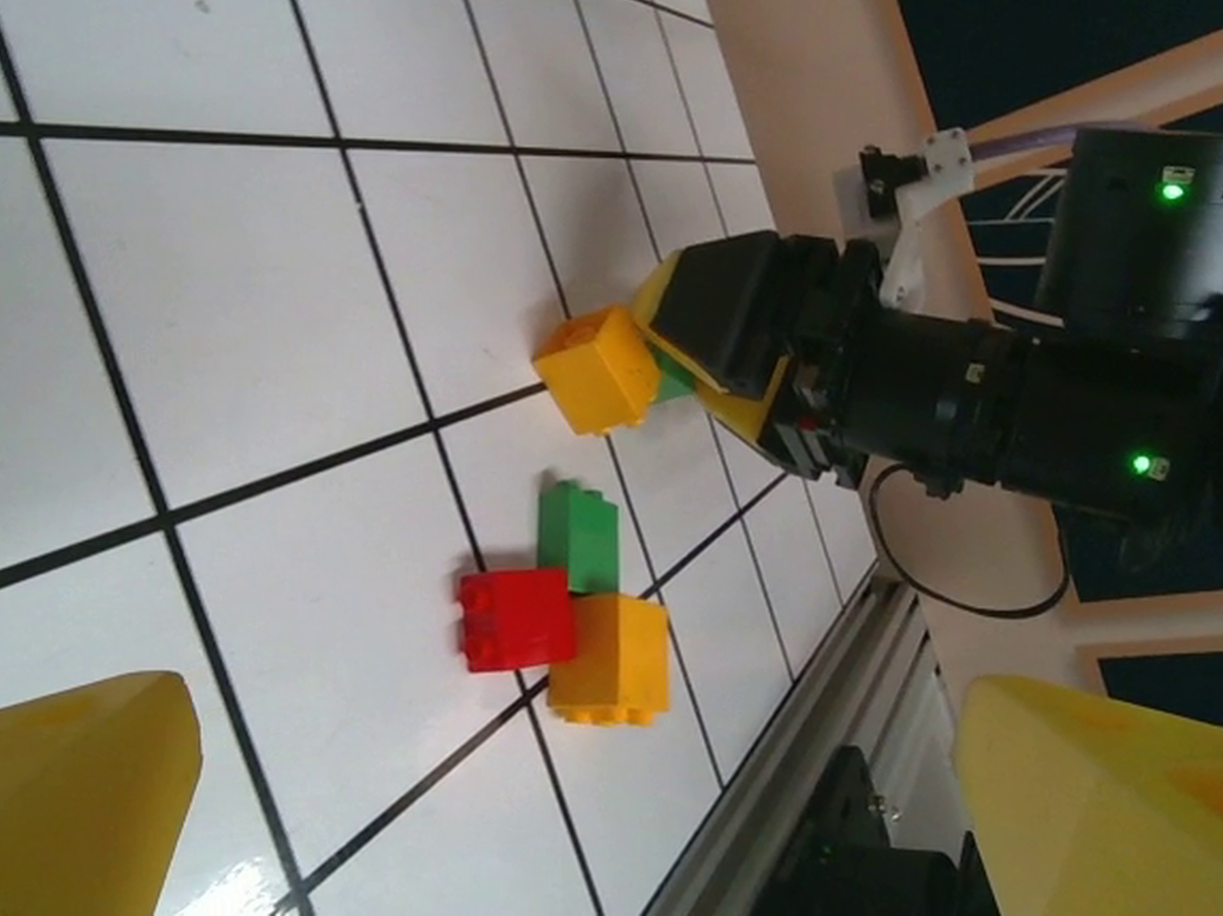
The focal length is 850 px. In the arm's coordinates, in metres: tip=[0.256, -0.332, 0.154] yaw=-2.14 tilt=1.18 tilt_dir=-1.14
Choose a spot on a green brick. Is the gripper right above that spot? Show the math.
Green brick: pixel (579, 522)
Where the gripper would land: (23, 747)
Offset right in the picture ~ 0.166 m
Offset up in the picture ~ 0.085 m
Picture right, in the arm's axes = (cos(yaw), sin(yaw)) = (cos(-2.14), sin(-2.14)) = (-0.539, -0.842)
Picture up, in the arm's axes = (-sin(yaw), cos(yaw)) = (0.842, -0.539)
Move = offset right * picture right + offset up * picture up = 0.166 * (-0.539, -0.842) + 0.085 * (0.842, -0.539) = (-0.018, -0.186) m
Target = tip + move = (0.256, -0.332) + (-0.018, -0.186) = (0.238, -0.518) m
Length of the move = sqrt((-0.018)**2 + (-0.186)**2) = 0.187 m
Lined up (within 0.02 m)? 0.187 >= 0.02, so no
